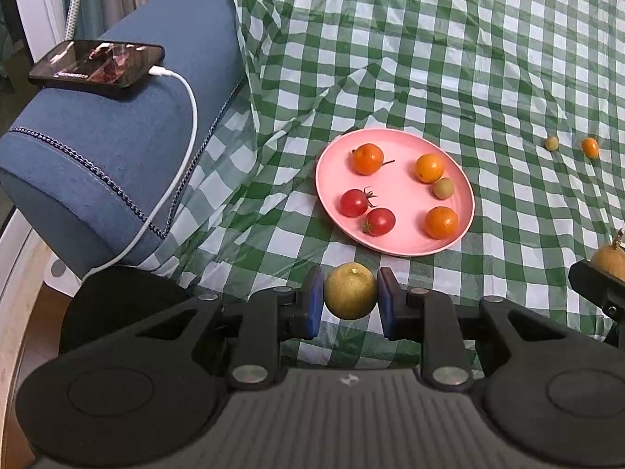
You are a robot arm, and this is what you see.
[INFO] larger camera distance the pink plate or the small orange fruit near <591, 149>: The small orange fruit.
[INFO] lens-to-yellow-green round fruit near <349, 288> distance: 12.4 cm.
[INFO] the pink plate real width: 20.0 cm.
